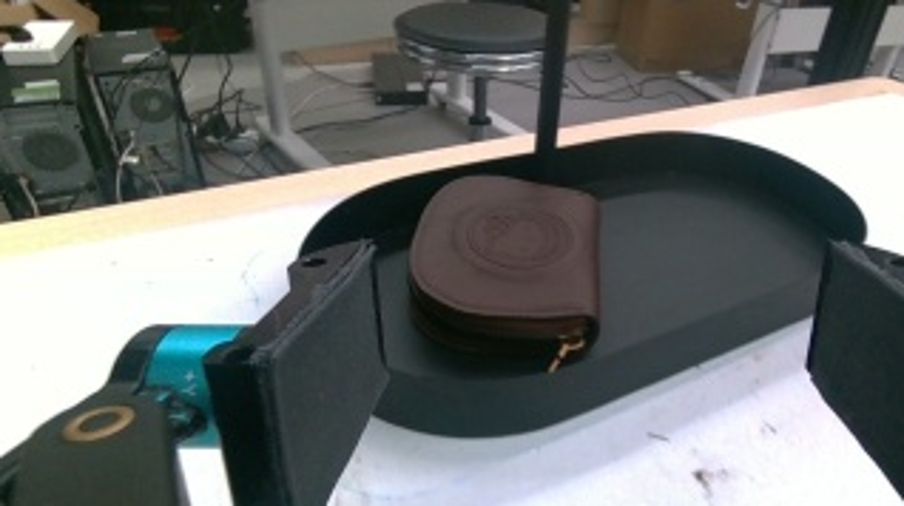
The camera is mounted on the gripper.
Considering the gripper fingers open to 1.4 inches, is the brown zip pouch narrow enough to fit between them? Yes or no?
no
Horizontally in the photo, is the path from the cardboard box located at (683,24) to the brown zip pouch to the right or to the left?
left
Regarding the picture, is the brown zip pouch down or up from the cardboard box located at (683,24)?
down
Answer farther or closer: relative to the camera, which way must the cardboard box located at (683,24) move to reach the brown zip pouch?
closer
